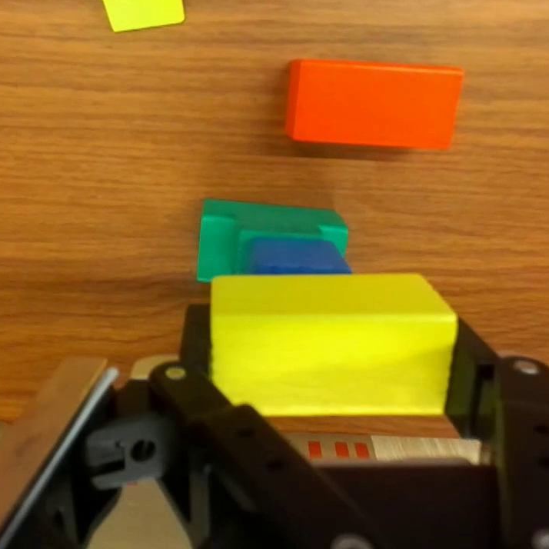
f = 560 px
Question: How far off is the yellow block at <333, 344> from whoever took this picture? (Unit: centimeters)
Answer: 14.1 centimeters.

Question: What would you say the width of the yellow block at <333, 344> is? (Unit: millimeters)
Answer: 37 millimeters.

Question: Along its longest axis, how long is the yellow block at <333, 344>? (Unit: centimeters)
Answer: 6.1 centimeters.

